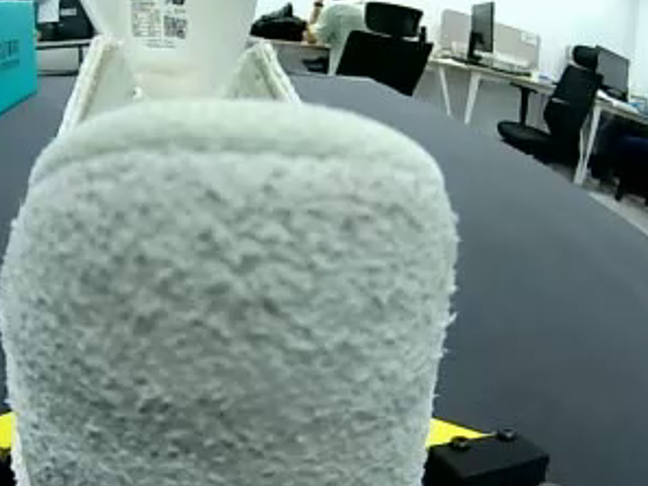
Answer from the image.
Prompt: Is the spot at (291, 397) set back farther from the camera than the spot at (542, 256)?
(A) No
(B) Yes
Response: A

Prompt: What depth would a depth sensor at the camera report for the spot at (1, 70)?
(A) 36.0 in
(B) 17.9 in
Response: B

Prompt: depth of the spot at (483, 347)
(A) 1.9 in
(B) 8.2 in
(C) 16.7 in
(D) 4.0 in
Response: B

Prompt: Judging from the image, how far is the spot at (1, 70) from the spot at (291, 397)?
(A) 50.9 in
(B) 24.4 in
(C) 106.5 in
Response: B

